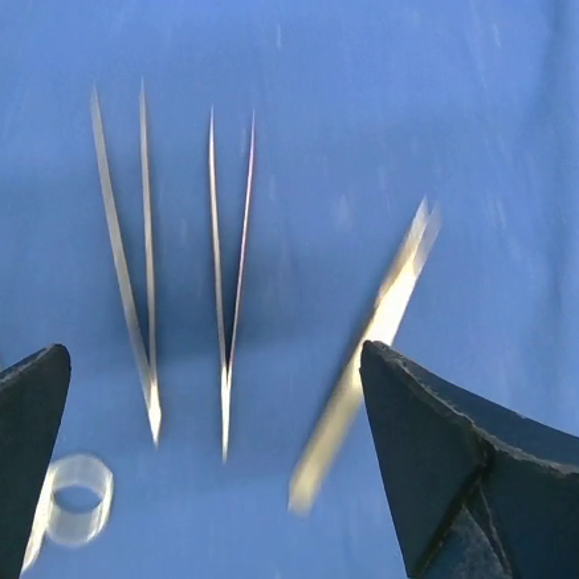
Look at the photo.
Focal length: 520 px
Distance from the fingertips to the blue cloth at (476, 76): 14.9 cm.
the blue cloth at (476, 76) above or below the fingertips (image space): Above.
